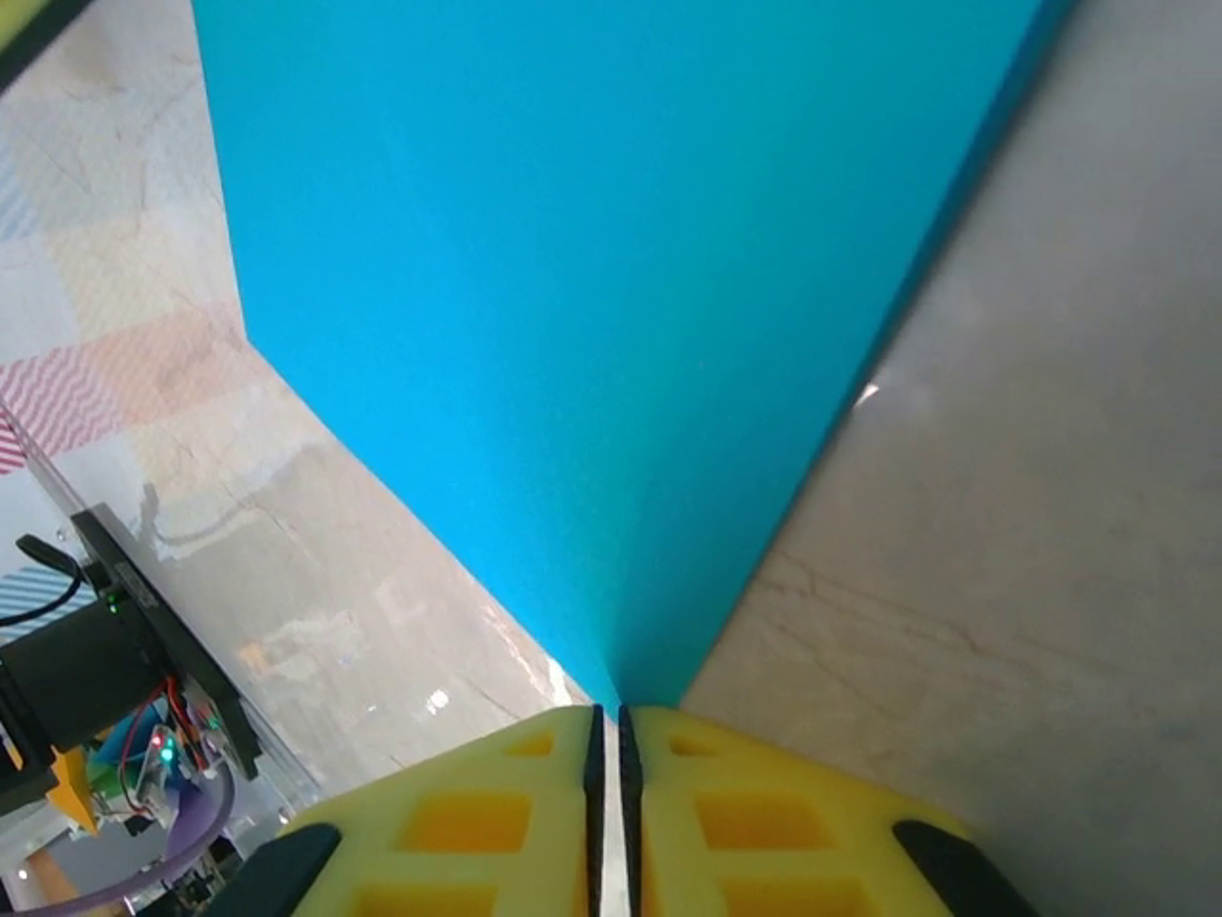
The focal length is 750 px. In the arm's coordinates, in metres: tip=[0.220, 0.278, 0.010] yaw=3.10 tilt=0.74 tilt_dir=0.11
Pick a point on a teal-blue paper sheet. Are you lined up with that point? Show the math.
Teal-blue paper sheet: pixel (579, 258)
Spot straight below the gripper: (628, 731)
Gap right in the image ~ -0.004 m
Gap up in the image ~ 0.060 m
Image right, in the arm's axes = (cos(yaw), sin(yaw)) = (cos(3.10), sin(3.10)) = (-0.999, 0.042)
Image up, in the arm's axes = (-sin(yaw), cos(yaw)) = (-0.042, -0.999)
Move = gap right * image right + gap up * image up = -0.004 * (-0.999, 0.042) + 0.060 * (-0.042, -0.999) = (0.001, -0.060) m
Goal = tip + move = (0.220, 0.278) + (0.001, -0.060) = (0.221, 0.218) m
Distance to move = sqrt(0.001**2 + (-0.060)**2) = 0.060 m
Lined up (within 0.02 m)? 0.060 >= 0.02, so no
